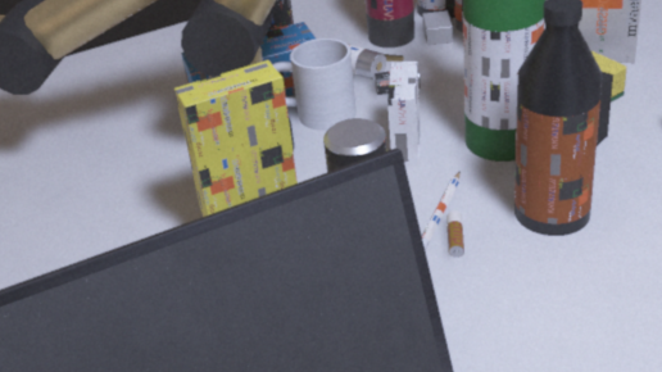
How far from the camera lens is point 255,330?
0.648 m

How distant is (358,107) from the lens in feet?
3.531

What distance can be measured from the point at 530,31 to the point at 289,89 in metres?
0.323

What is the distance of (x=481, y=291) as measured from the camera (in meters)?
0.824

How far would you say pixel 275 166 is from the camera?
87.5 centimetres

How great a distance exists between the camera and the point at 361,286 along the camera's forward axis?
672 mm

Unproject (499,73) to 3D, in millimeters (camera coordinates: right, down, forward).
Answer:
(161, -108, 906)

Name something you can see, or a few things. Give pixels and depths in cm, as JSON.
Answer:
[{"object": "battery", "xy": [454, 234], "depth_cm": 86.5}, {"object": "box", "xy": [404, 110], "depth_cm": 93.6}]

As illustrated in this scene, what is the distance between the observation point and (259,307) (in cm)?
64.6

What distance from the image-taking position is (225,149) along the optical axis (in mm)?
841

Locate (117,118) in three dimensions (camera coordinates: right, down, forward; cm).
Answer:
(-26.0, -8.2, 110.7)

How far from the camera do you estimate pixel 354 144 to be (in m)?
0.784

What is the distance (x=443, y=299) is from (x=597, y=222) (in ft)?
0.565

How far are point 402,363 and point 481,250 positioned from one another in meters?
0.201
